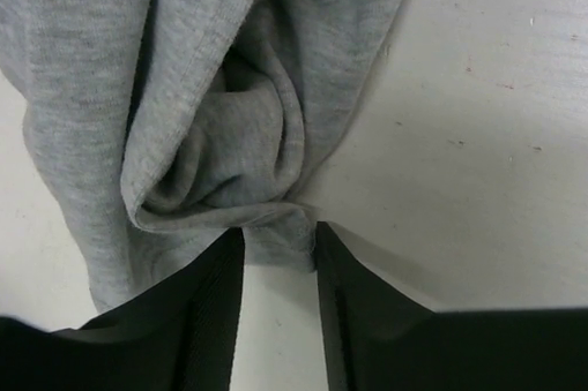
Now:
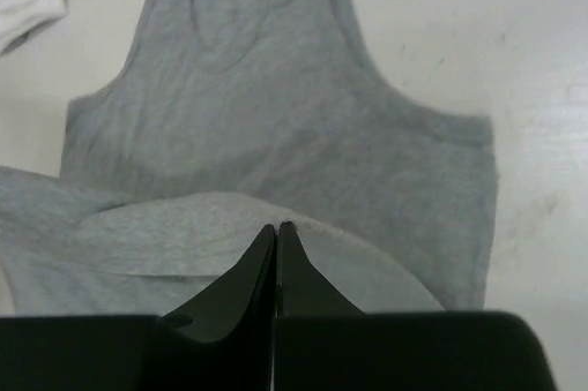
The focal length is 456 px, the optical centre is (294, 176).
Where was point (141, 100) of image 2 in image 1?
out of view
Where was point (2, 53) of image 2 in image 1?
out of view
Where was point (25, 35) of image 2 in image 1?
out of view
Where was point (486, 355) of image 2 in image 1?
on the gripper
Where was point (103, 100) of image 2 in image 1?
out of view
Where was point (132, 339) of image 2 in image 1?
on the gripper
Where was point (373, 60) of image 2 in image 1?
out of view
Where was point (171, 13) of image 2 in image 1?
out of view
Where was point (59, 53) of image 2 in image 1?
out of view
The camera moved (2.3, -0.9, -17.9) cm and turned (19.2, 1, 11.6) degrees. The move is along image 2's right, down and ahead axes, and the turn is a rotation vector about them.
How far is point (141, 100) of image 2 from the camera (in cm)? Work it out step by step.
Same point in image 1: out of view, so can't triangulate
Estimated depth ≈ 41.7 cm
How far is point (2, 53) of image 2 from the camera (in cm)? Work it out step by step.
Same point in image 1: out of view, so can't triangulate
Estimated depth ≈ 57.4 cm
